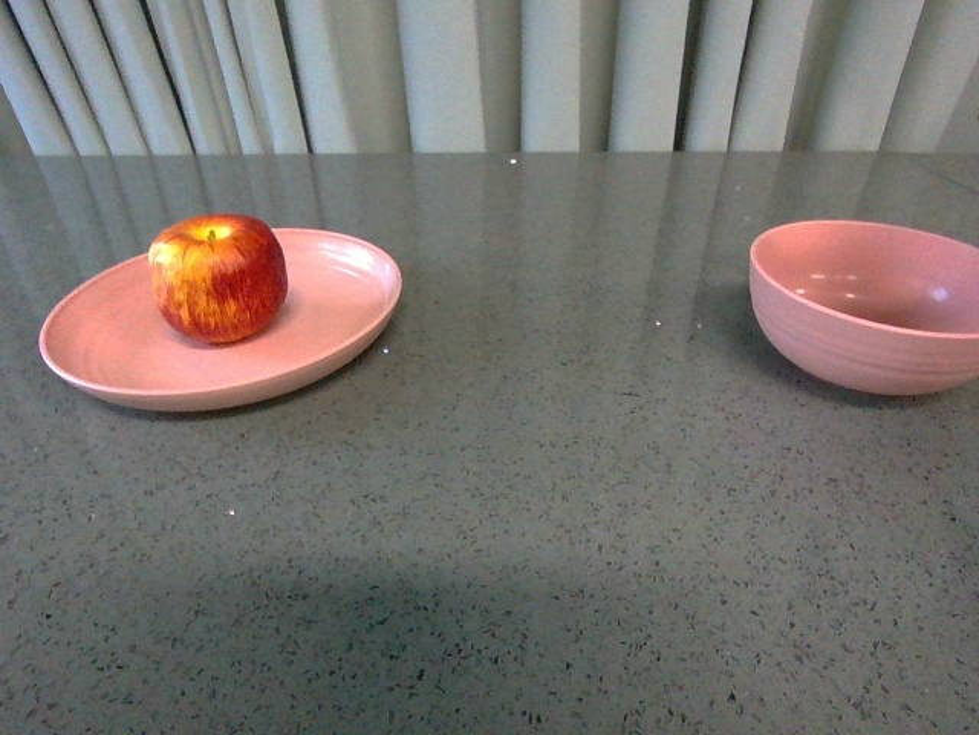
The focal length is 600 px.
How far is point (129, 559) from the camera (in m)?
0.232
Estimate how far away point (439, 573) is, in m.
0.227
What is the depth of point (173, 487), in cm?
26.3
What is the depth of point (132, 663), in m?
0.198
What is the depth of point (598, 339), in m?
0.363
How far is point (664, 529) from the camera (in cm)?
24.3
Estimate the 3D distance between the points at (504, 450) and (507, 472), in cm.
1.4
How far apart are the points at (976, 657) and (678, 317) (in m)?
0.231
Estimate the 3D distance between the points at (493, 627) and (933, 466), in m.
0.215
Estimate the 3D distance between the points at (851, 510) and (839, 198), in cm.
43.4
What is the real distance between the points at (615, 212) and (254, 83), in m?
0.424
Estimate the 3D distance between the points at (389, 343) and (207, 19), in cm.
51.7
